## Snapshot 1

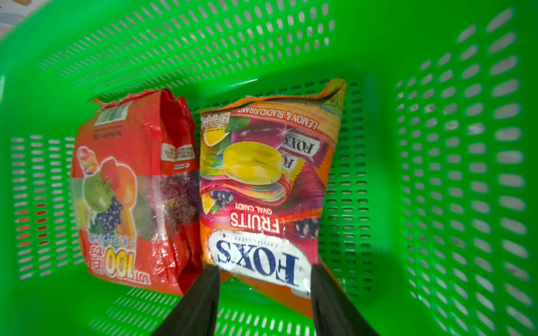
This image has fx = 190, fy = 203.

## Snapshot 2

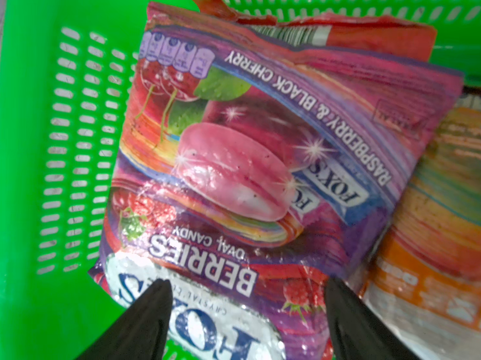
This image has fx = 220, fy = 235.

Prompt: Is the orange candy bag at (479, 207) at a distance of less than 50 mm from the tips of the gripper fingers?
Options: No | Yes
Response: No

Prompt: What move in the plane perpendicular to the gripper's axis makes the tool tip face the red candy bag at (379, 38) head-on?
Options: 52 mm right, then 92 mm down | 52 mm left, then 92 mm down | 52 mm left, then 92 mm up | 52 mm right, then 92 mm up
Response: 52 mm right, then 92 mm up

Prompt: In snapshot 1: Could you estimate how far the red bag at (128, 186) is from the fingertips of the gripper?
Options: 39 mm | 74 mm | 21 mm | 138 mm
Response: 138 mm

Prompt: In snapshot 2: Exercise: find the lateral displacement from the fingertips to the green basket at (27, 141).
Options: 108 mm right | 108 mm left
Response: 108 mm left

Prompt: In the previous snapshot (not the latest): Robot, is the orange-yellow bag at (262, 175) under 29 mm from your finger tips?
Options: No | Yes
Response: No

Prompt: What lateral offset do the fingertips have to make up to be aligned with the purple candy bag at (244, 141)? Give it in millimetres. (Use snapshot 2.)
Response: 2 mm left

